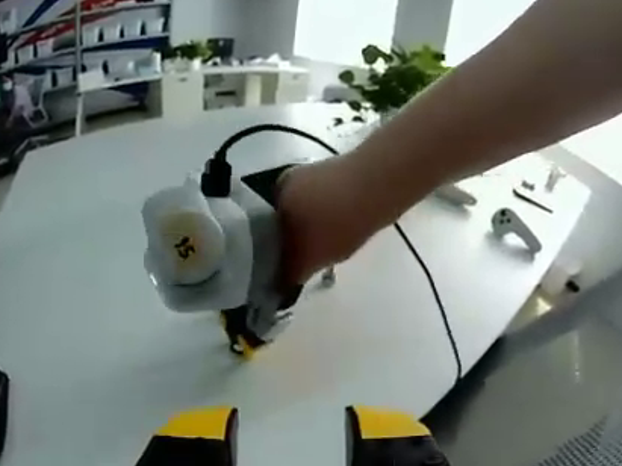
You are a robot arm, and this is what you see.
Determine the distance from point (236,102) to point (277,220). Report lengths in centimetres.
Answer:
About 432.9 centimetres
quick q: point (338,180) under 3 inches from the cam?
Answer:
No
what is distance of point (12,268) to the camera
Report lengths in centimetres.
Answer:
About 33.2 centimetres
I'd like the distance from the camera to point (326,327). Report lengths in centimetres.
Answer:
About 34.3 centimetres
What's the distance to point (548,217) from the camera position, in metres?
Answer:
About 0.768 metres
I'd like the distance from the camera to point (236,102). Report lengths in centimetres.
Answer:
About 401.5 centimetres
